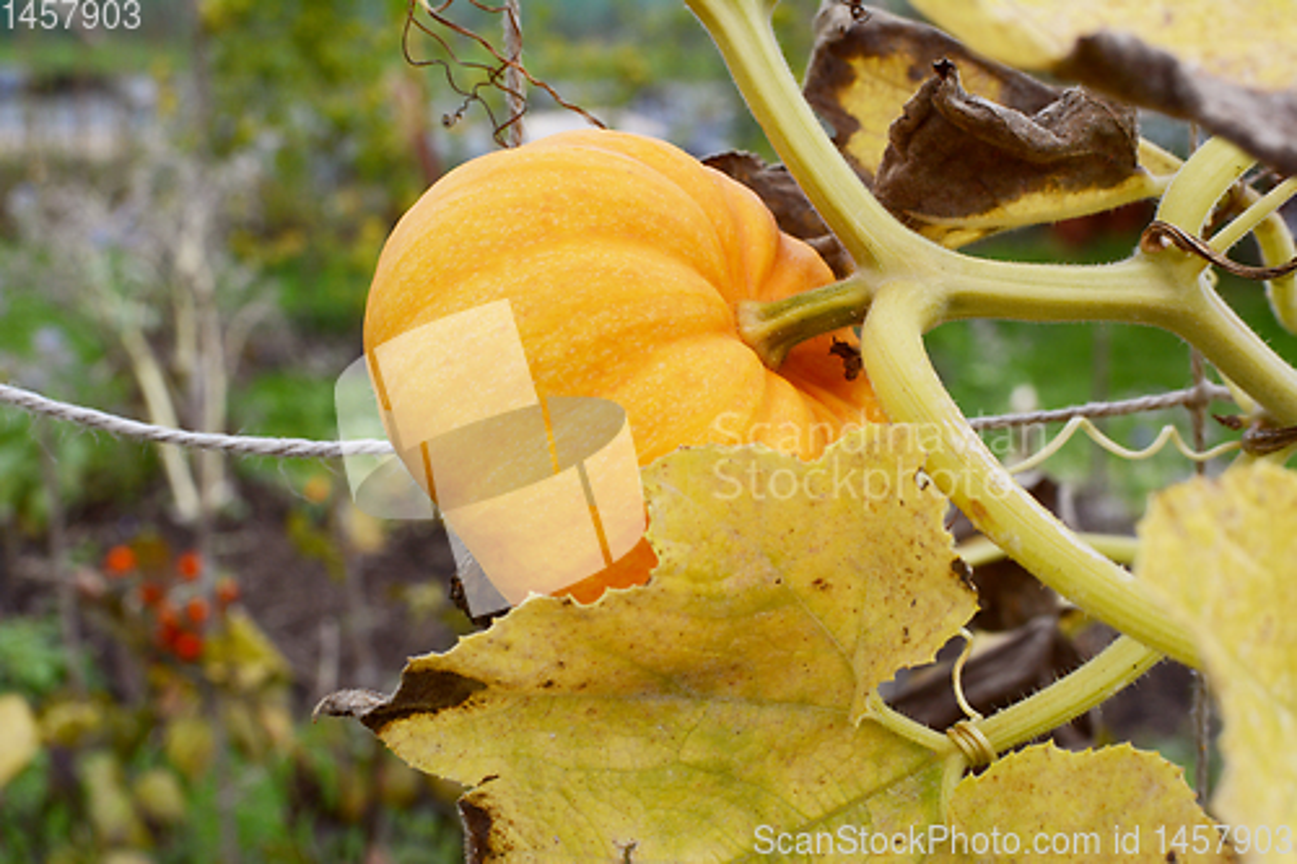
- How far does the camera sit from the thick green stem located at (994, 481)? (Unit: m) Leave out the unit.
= 0.416
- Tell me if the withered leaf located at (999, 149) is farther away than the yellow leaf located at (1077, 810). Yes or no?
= yes
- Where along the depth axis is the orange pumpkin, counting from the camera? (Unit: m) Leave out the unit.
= 0.477
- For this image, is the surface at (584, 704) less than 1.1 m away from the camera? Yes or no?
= yes
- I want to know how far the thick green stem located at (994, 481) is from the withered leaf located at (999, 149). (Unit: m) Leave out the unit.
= 0.133
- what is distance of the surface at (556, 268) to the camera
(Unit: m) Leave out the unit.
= 0.471
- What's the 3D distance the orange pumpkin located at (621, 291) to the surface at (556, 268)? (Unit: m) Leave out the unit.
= 0.020
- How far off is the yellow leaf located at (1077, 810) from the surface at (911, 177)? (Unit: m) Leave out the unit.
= 0.199
